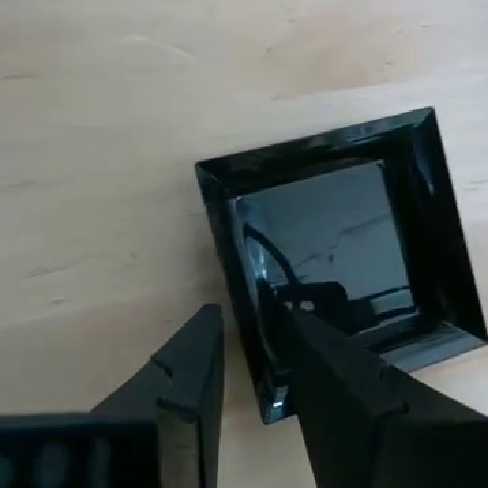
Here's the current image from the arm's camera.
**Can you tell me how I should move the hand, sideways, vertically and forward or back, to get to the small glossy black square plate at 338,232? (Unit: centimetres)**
The arm brings its fingertips to the small glossy black square plate at 338,232 by translating the gripper 2.0 cm right, 2.0 cm up and 1.3 cm forward.

